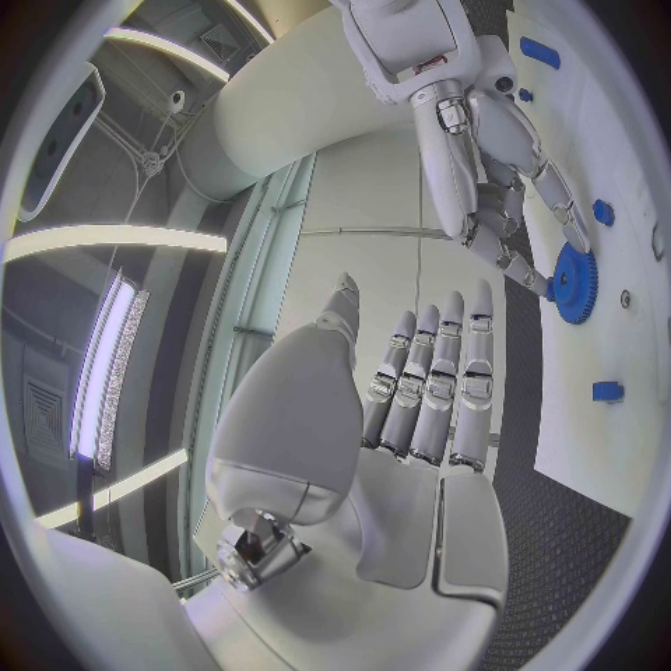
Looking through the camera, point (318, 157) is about 1.4 m away.
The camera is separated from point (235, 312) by 1.8 m.
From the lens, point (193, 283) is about 1.5 m away.
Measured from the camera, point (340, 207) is 1.2 m away.
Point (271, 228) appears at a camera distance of 2.0 m.
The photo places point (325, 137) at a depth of 1.2 m.
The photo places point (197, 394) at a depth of 1.5 m.
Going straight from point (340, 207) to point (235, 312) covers 1.4 m.
